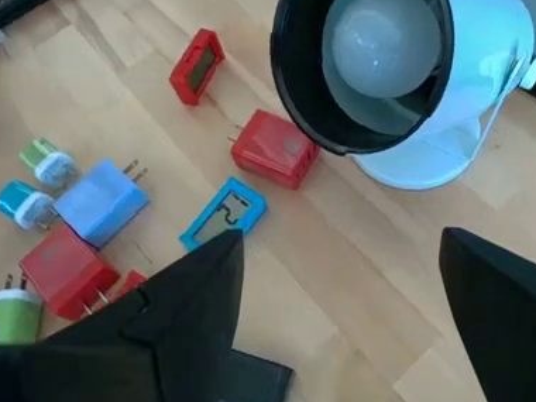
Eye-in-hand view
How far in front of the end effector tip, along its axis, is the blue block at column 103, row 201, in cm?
22.6 cm
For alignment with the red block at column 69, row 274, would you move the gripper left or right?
left
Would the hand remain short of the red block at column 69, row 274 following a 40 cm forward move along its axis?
no
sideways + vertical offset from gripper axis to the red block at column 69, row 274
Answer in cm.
left 17.9 cm; down 12.8 cm
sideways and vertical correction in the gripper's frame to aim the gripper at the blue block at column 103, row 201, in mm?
left 166 mm; down 89 mm
